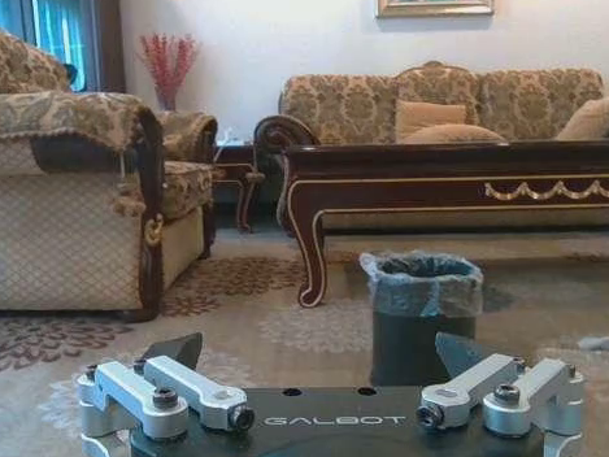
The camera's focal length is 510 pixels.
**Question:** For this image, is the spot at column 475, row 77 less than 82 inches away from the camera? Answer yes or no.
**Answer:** no

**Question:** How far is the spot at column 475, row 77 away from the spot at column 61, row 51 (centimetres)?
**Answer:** 270.7 centimetres

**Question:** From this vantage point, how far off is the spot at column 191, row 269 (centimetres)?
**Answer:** 218.0 centimetres

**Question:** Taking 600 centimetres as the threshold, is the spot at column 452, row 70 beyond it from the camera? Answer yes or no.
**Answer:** no

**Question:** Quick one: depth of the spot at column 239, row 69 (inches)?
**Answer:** 142.1 inches

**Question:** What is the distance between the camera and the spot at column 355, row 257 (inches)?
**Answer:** 92.0 inches

